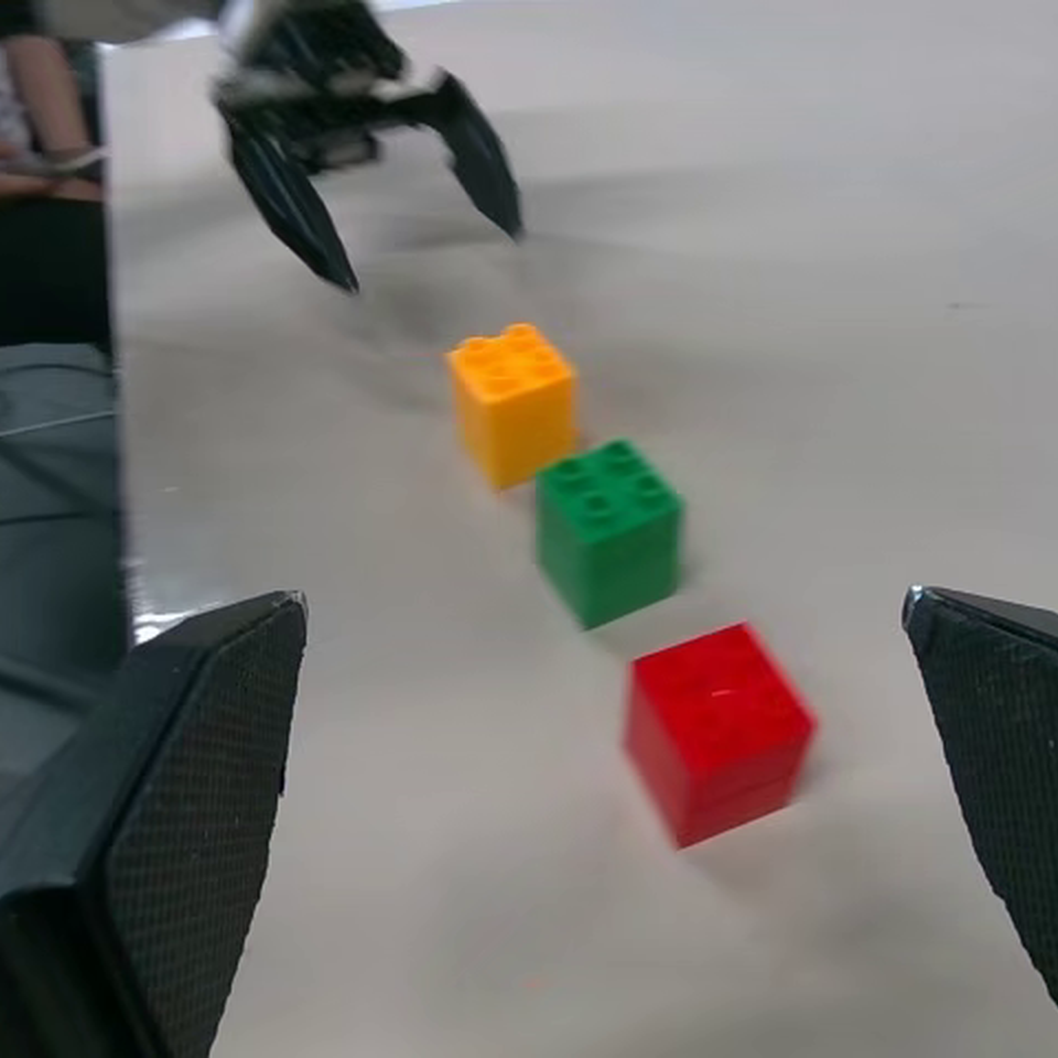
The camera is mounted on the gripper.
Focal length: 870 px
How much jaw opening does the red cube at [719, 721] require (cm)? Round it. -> The red cube at [719, 721]: about 4 cm.
